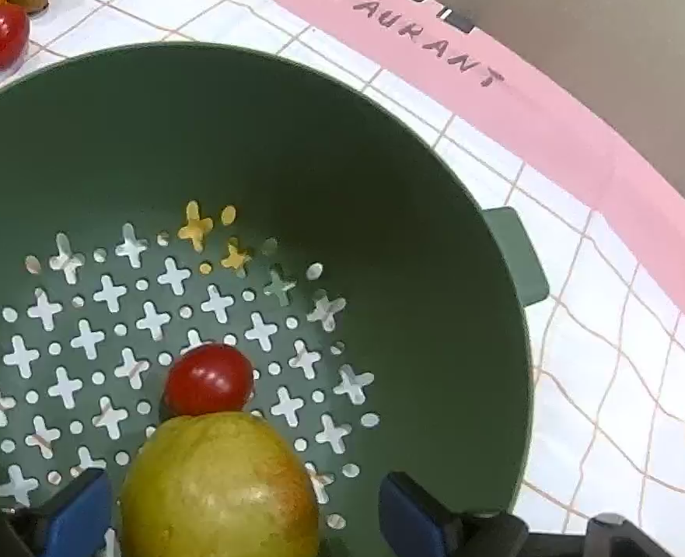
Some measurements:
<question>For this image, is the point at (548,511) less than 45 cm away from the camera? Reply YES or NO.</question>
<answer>YES.</answer>
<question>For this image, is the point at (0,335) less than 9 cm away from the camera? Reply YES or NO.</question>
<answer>NO.</answer>
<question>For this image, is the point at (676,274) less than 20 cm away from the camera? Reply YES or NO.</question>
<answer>NO.</answer>
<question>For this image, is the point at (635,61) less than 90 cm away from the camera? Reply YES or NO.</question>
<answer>YES.</answer>
